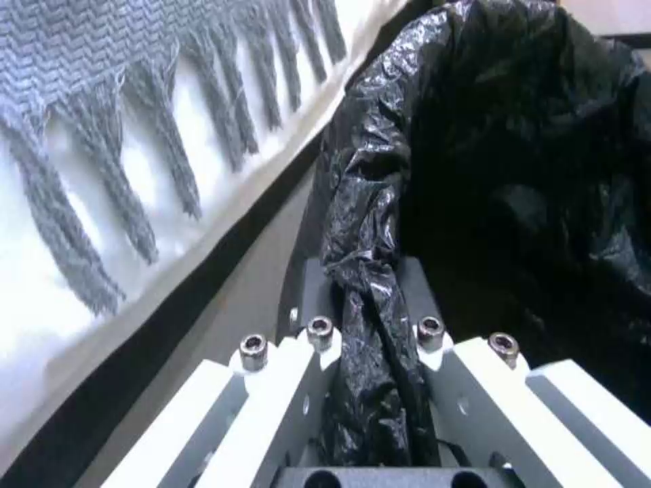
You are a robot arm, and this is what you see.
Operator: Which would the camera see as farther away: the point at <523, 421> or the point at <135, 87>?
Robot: point at <135, 87>
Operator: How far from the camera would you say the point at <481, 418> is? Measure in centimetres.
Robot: 7.6
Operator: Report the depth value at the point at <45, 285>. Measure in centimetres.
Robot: 20.1
